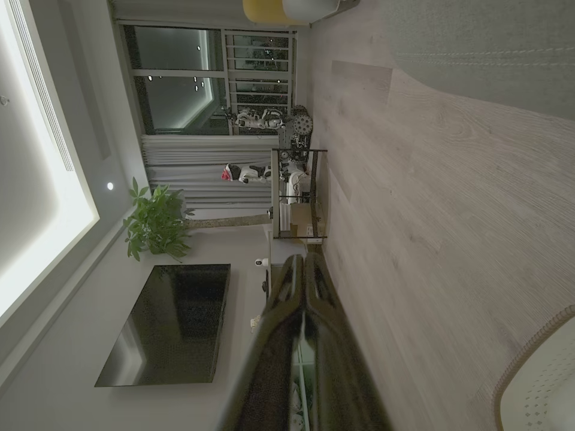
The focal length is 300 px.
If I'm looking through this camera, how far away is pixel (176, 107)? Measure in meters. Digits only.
3.93
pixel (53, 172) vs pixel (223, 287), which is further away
pixel (53, 172)
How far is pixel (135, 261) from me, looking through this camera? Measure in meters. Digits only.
3.20
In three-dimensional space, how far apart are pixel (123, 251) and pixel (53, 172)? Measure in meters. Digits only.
1.04
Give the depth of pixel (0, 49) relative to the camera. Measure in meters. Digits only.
2.51
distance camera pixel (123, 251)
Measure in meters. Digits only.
3.37
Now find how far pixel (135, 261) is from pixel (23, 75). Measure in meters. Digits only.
1.99
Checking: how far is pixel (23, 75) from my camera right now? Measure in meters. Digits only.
2.75
